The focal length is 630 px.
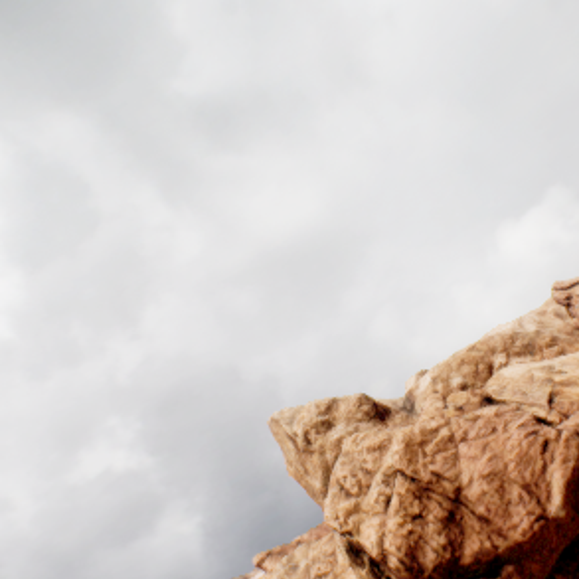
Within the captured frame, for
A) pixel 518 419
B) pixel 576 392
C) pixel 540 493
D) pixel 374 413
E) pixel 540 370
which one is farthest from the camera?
pixel 374 413

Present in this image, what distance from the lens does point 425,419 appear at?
57.1 metres

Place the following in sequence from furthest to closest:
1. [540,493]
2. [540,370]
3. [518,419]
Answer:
[540,370]
[518,419]
[540,493]

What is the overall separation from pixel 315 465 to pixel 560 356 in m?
27.9

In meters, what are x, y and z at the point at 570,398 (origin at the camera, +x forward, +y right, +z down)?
(55.48, 26.15, 10.17)

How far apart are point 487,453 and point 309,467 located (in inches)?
956

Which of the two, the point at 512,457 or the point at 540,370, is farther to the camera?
the point at 540,370

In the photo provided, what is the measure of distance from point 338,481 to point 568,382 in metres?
23.2

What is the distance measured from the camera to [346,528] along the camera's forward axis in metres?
53.3

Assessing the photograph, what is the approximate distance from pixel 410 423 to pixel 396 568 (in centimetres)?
1629

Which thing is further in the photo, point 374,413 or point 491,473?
point 374,413

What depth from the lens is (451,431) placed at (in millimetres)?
52617

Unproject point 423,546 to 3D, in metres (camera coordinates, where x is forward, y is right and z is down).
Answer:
(49.02, 10.87, 20.35)

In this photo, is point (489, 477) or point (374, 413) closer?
point (489, 477)

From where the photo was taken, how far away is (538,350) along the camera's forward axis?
64.9 meters

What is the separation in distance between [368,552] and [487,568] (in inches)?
376

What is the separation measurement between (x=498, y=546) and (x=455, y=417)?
1092cm

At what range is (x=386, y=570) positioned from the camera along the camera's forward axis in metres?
53.7

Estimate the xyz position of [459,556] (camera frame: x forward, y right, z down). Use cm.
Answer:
(4820, 1353, 2094)

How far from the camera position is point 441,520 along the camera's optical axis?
49137 millimetres

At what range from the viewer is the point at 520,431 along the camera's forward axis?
1976 inches

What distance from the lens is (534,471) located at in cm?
4794

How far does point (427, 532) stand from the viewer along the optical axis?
49210mm
